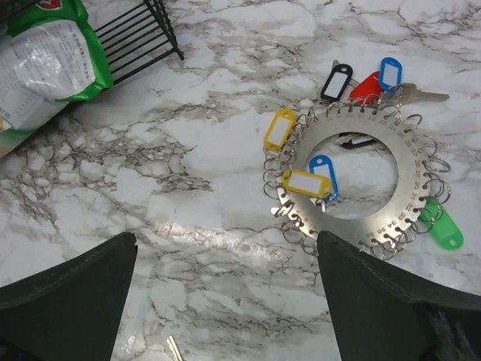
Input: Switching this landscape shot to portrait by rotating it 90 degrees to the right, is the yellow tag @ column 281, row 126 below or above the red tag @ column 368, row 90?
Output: above
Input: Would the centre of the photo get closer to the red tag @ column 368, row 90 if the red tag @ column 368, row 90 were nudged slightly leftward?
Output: yes
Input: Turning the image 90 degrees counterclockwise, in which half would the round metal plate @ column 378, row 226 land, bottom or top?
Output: top
